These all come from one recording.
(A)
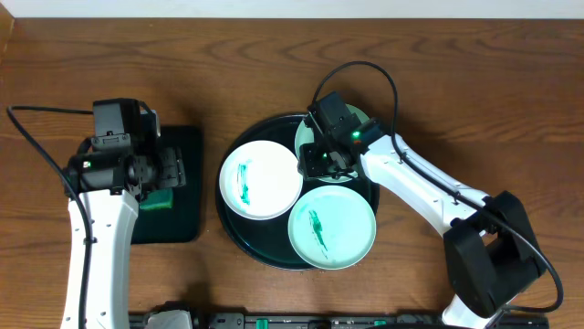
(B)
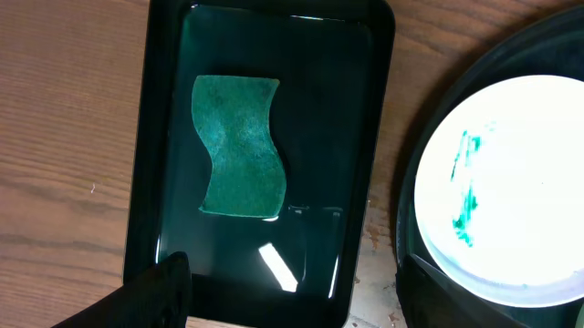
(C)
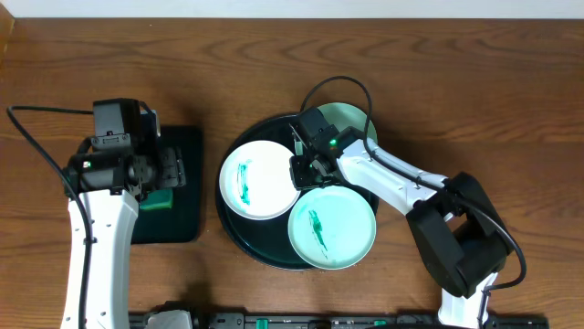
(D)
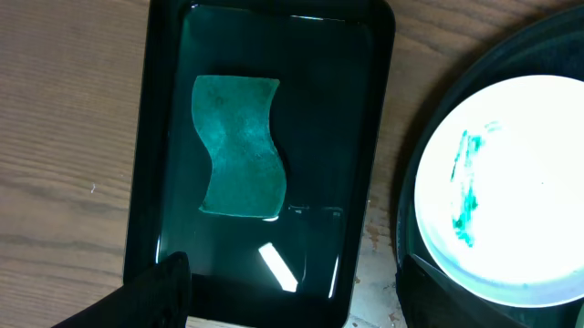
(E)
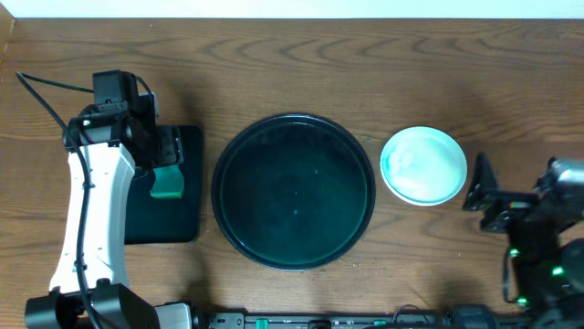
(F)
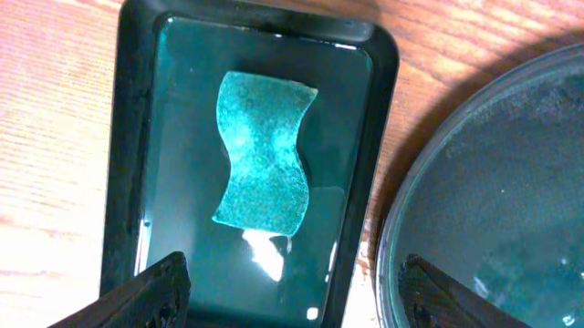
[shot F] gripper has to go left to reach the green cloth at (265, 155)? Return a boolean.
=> true
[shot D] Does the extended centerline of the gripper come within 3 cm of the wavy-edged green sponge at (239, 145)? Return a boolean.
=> false
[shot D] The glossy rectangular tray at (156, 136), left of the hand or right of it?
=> left
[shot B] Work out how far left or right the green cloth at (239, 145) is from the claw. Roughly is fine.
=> 4 cm left
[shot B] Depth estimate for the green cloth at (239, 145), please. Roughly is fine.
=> 24 cm
